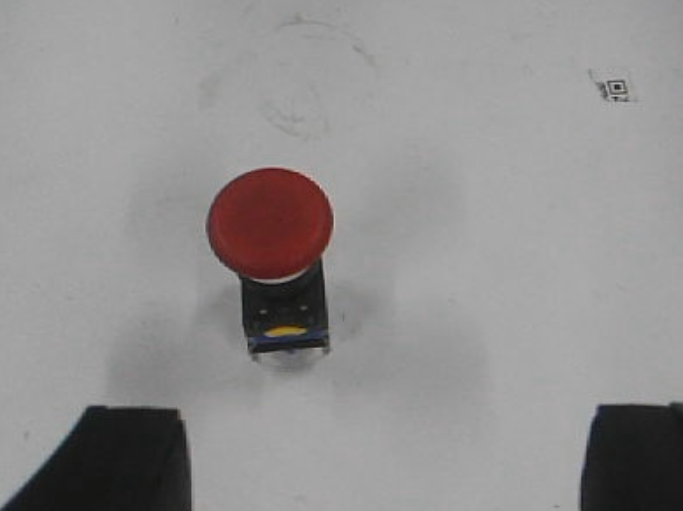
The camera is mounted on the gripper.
1. What depth does the camera see the surface at [129, 136] at, in millimetres? Write numbers in words.
three hundred seventy-three millimetres
2. Any idea how far the surface at [366, 441] is from the surface at [543, 123], in millimetres? Write numbers in words.
one hundred sixty-one millimetres
3. In this picture, how far from the camera is the surface at [366, 441], in millimetres? Write numbers in words.
three hundred twelve millimetres
